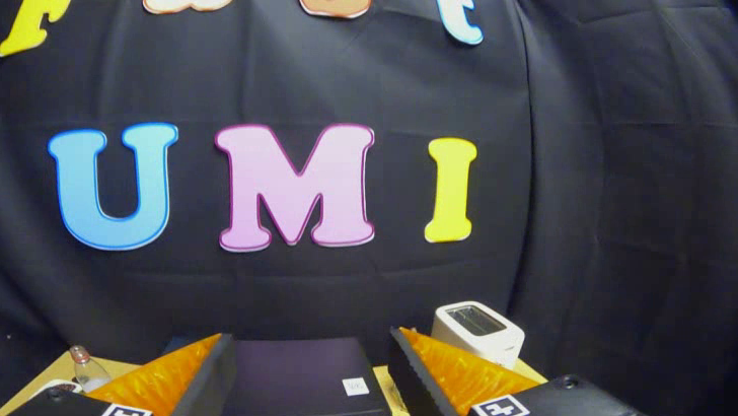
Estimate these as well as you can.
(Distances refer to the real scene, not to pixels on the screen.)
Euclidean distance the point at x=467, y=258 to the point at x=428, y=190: 10.9 inches
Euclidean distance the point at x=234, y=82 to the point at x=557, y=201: 41.1 inches
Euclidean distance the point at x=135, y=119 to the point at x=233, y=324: 24.9 inches
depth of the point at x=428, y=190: 34.3 inches
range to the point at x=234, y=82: 26.4 inches
